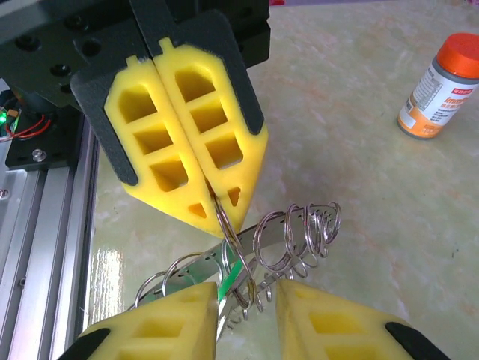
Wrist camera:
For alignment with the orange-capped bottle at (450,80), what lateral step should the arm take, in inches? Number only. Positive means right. 8.3
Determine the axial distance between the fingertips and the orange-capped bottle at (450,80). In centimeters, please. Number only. 24.0
